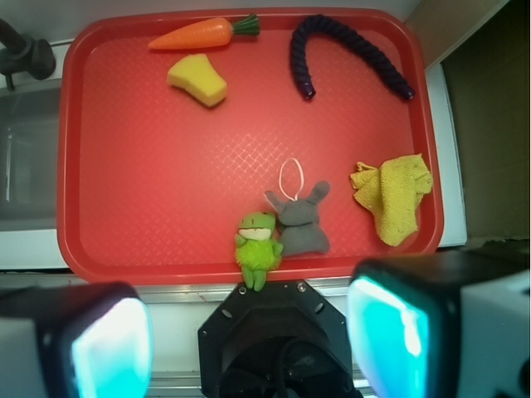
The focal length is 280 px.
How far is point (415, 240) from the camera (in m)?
0.296
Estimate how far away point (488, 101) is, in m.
0.271
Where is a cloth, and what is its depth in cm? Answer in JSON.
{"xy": [394, 195], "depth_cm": 28.2}
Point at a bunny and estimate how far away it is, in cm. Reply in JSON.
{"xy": [300, 222], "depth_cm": 26.9}
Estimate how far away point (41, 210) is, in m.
0.306
